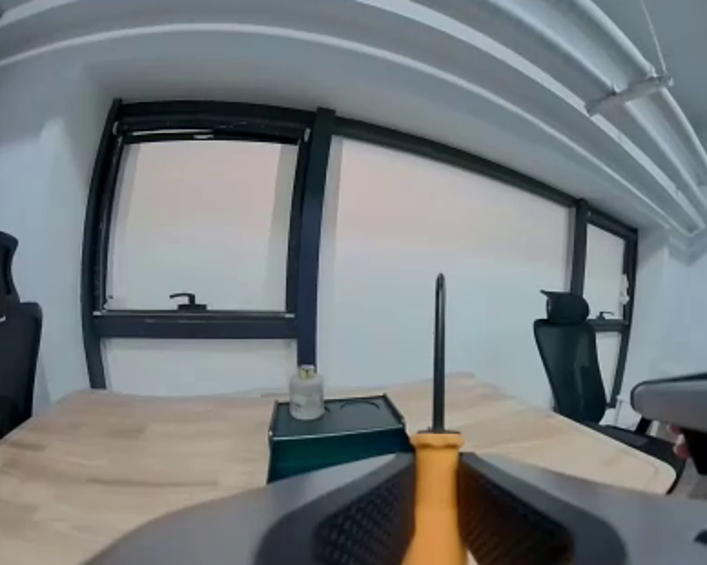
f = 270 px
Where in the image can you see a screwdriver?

(432,553)

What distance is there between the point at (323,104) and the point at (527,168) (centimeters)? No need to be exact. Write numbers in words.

One hundred five centimetres.

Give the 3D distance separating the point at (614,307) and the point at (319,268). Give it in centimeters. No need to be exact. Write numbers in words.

Two hundred thirty-one centimetres.

